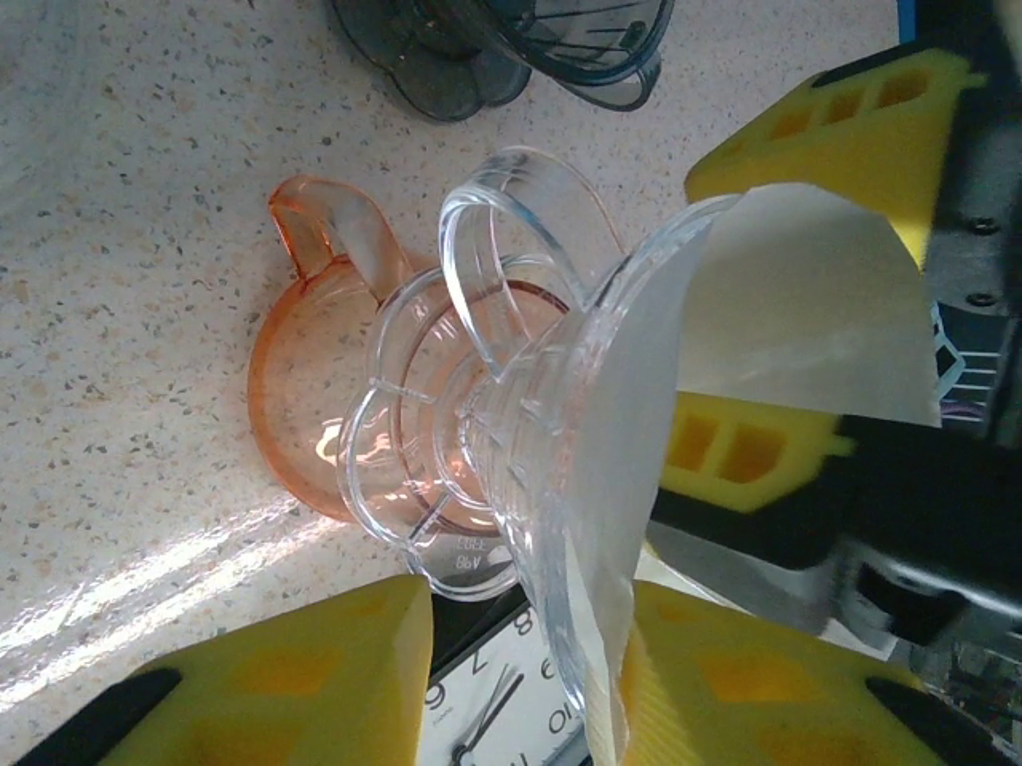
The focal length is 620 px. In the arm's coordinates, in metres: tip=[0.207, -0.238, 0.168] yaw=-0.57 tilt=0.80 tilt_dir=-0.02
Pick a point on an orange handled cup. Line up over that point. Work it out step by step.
Orange handled cup: pixel (304, 415)
Spot straight below the gripper: (519, 610)
Offset right in the picture ≈ 0.029 m (measured in the arm's xy plane; from this camera angle, the point appears left of the landing spot)
Offset up in the picture ≈ 0.010 m
Picture right, in the arm's axes = (cos(yaw), sin(yaw)) = (cos(-0.57), sin(-0.57)) = (0.842, -0.540)
Picture up, in the arm's axes = (-sin(yaw), cos(yaw)) = (0.540, 0.842)
Move = offset right × picture right + offset up × picture up = 0.029 × (0.842, -0.540) + 0.010 × (0.540, 0.842) = (0.030, -0.007) m
Goal = tip + move = (0.207, -0.238) + (0.030, -0.007) = (0.237, -0.245) m
Distance to move = √(0.030² + (-0.007)²) = 0.031 m
Already lined up (within 0.02 m)? 0.031 ≥ 0.02, so no
